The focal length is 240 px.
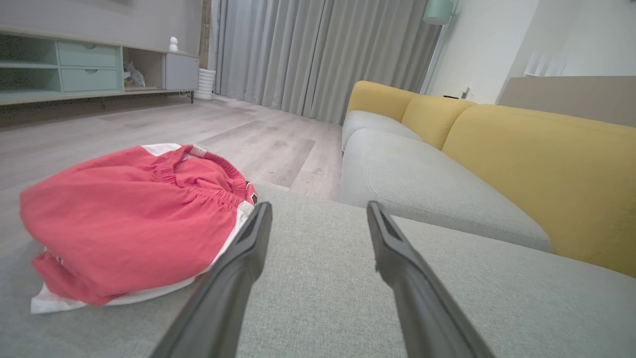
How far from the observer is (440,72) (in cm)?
275.5

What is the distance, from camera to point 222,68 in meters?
3.492

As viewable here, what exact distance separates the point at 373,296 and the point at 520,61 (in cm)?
201.9

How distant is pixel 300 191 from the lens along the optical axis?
131.5 cm

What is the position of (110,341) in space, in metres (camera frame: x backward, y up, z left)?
(-0.169, -0.111, 0.152)

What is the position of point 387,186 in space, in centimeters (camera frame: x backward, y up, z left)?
(-68.6, 1.1, -19.7)

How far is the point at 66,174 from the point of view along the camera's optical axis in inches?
8.69

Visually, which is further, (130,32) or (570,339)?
(130,32)

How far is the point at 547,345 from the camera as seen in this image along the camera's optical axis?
0.778ft

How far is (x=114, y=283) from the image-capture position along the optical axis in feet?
0.556

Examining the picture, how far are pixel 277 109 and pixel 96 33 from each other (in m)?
2.178

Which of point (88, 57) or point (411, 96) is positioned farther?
point (411, 96)

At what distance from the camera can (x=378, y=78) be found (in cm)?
336.9

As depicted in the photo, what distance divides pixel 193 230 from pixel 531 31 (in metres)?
2.170

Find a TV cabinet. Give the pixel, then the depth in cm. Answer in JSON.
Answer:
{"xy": [74, 70], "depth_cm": 139.8}

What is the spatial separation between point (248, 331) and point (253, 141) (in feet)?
6.085

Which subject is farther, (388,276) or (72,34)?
(72,34)

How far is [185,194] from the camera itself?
0.804 ft
